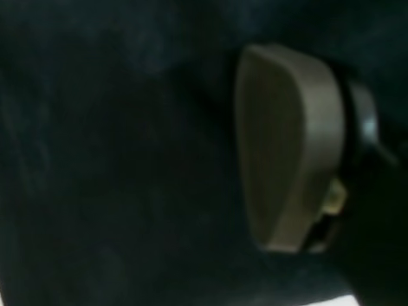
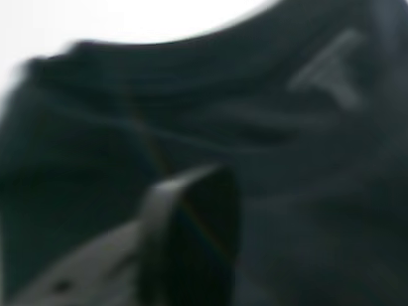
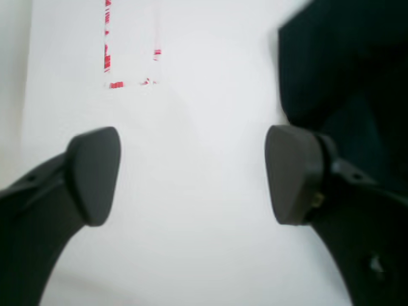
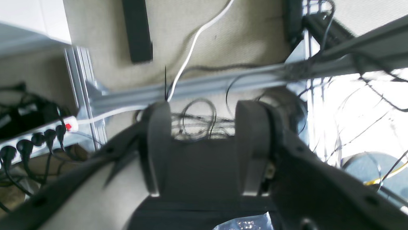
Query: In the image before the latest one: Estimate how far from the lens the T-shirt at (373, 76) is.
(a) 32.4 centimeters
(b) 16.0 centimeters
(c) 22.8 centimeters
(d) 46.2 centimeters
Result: (c)
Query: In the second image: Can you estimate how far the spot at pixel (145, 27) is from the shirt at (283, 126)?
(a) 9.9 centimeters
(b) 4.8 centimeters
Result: (a)
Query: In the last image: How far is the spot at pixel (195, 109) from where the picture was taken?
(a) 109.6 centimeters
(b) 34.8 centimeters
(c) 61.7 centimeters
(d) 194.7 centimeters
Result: (c)
